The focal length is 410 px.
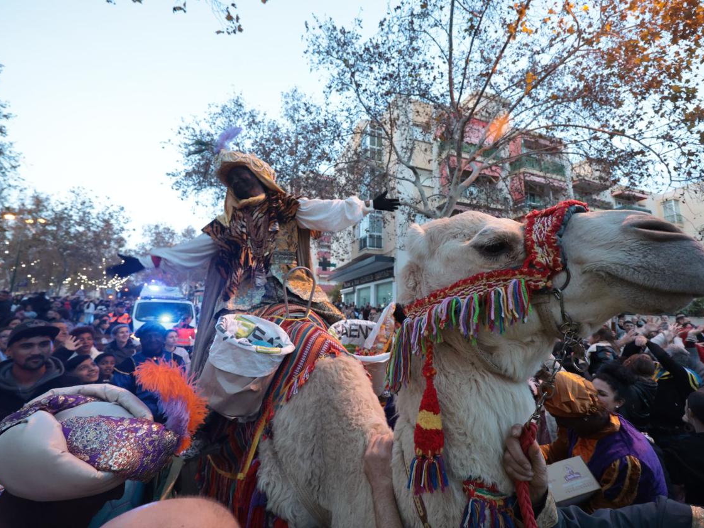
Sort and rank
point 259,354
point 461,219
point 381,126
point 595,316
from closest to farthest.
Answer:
1. point 595,316
2. point 461,219
3. point 259,354
4. point 381,126

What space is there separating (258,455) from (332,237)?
16.8 metres

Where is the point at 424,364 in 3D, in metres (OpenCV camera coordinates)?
(0.29, 0.40, 1.66)

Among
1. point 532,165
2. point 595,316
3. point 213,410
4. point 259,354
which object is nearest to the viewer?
point 595,316

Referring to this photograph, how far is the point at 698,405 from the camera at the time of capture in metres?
3.48

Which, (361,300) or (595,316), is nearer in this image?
(595,316)

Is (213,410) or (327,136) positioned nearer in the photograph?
(213,410)

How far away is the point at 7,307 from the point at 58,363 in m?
11.2

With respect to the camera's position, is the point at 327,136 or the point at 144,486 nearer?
the point at 144,486

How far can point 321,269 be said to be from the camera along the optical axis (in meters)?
40.4

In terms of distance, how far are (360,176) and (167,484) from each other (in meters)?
12.9

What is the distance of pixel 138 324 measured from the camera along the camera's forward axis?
13.9 meters

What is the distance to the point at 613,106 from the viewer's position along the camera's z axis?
11.8 m

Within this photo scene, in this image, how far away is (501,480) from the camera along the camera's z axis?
144cm

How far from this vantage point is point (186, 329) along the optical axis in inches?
494

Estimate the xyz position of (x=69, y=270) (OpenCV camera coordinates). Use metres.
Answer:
(-24.69, 0.57, 36.33)

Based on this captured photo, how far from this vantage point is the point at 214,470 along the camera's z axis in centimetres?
276

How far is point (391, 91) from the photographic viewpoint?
1252 centimetres

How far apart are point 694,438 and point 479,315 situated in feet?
10.1

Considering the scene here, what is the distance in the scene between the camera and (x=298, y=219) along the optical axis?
3.79m

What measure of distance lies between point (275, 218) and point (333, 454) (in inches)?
86.9

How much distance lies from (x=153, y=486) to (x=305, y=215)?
238 cm

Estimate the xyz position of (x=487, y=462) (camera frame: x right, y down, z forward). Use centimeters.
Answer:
(47, 70, 145)
